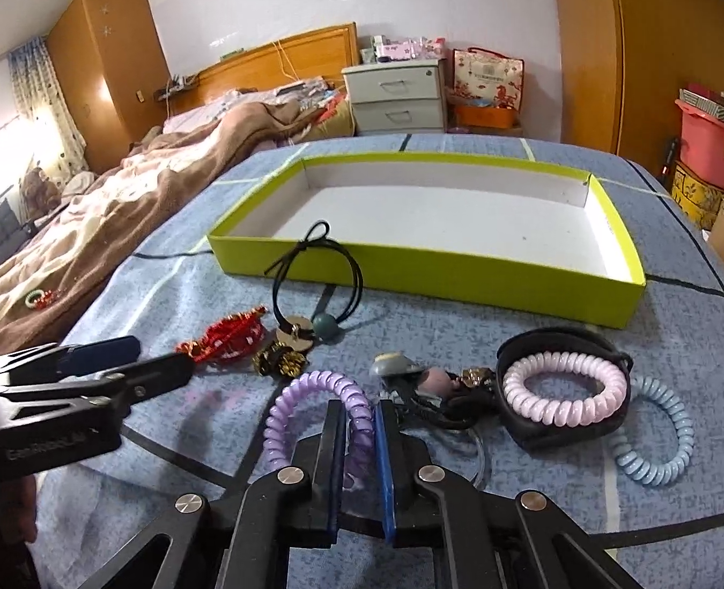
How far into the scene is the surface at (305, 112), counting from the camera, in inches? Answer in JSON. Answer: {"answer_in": 48.9}
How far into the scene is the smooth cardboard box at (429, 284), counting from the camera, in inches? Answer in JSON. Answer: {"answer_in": 6.9}
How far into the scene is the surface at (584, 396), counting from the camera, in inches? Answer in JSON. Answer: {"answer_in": 4.8}
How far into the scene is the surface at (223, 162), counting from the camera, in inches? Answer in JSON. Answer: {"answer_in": 28.5}
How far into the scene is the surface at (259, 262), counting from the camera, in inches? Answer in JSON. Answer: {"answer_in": 8.3}
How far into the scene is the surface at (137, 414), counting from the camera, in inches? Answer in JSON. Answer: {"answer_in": 5.9}
